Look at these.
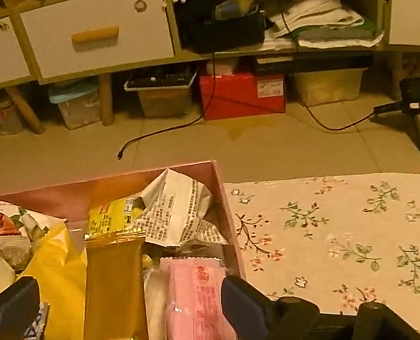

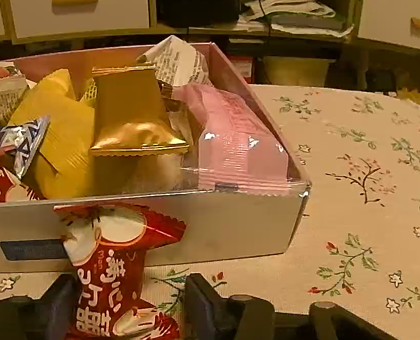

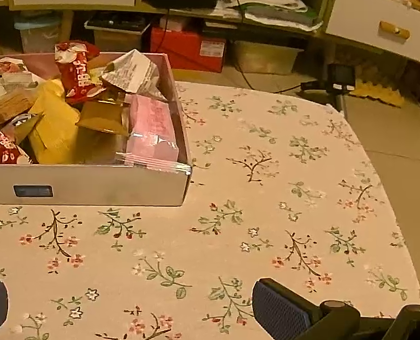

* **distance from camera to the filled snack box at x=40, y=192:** 28.2 cm
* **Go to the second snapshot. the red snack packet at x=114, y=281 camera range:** 13.3 cm
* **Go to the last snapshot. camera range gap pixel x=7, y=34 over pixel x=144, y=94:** 69.4 cm
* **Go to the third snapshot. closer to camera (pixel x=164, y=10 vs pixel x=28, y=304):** pixel x=28, y=304
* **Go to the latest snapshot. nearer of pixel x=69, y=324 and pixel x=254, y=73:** pixel x=69, y=324
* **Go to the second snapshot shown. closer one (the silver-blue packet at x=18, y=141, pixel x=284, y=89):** the silver-blue packet at x=18, y=141
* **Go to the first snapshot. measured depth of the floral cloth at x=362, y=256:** 28.3 cm
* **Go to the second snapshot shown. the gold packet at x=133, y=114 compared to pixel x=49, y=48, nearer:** the gold packet at x=133, y=114
